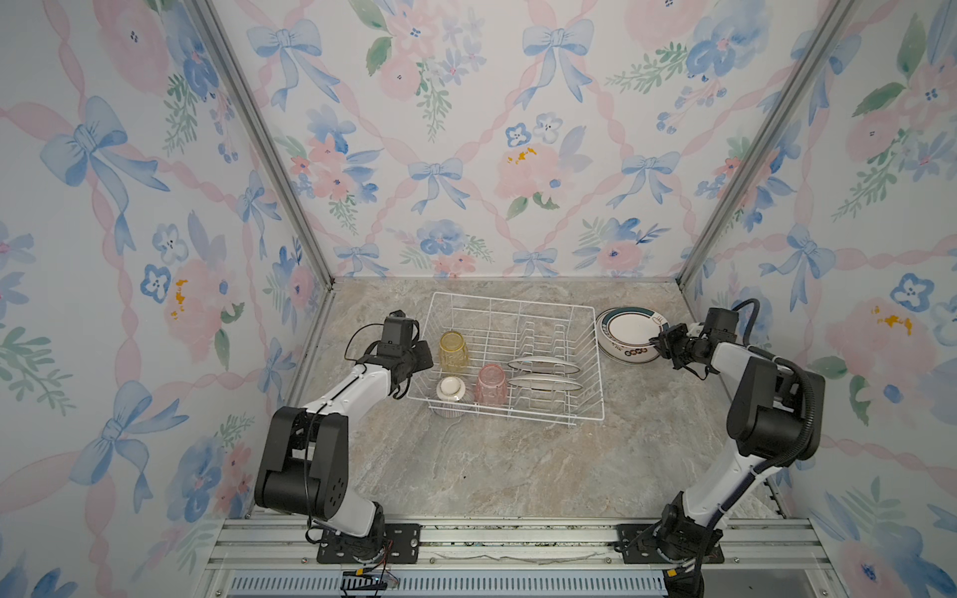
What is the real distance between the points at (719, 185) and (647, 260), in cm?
29.1
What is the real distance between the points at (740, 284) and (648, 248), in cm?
27.4
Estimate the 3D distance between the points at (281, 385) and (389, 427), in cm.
33.7
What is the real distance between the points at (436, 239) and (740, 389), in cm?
86.9
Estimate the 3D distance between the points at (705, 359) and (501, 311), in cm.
56.4
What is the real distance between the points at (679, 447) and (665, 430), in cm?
4.7
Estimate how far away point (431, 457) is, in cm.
86.9
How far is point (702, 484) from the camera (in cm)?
63.0
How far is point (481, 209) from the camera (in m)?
1.064
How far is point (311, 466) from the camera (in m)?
0.468
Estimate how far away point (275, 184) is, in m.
0.959
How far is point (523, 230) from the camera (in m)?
1.119
